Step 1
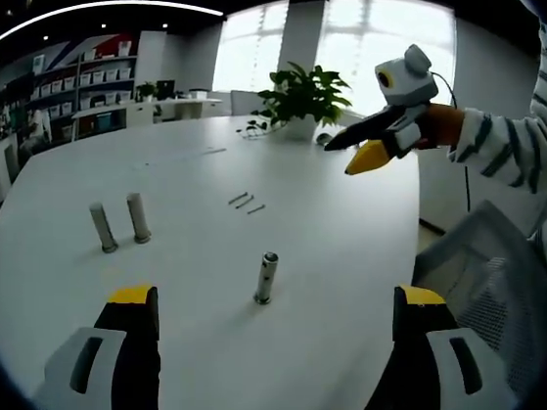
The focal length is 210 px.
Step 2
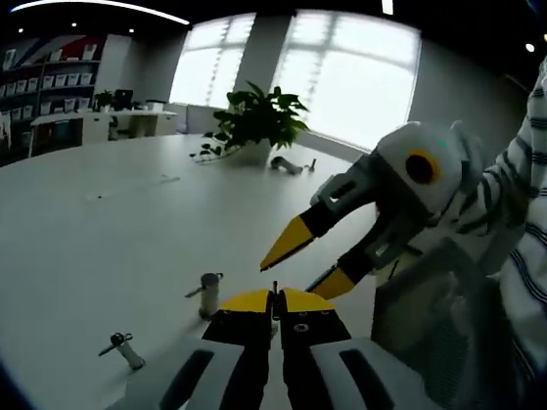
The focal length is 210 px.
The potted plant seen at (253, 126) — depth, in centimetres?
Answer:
Looks like 83.2 cm.
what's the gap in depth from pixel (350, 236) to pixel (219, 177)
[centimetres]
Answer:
15.7 cm behind.
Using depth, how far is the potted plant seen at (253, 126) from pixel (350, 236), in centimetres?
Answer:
Approximately 60.1 cm.
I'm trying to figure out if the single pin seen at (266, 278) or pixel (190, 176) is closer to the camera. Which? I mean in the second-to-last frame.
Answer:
It looks like the single pin seen at (266, 278) is nearer.
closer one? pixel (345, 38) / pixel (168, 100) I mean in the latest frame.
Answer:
Pixel (345, 38).
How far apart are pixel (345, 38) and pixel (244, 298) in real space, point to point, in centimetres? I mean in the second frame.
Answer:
Roughly 290.4 cm.
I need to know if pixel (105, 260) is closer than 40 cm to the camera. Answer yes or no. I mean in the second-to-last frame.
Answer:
Yes
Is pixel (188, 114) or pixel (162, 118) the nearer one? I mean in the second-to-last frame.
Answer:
Pixel (188, 114), by the look of it.
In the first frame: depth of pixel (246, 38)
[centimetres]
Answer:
It's roughly 287.5 cm from the lens.
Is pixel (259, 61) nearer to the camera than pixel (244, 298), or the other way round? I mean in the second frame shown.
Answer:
It's pixel (244, 298).
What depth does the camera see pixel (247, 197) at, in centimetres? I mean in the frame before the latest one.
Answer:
Somewhere near 38.5 cm.
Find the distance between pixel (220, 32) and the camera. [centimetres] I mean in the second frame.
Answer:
Close to 265.1 cm.
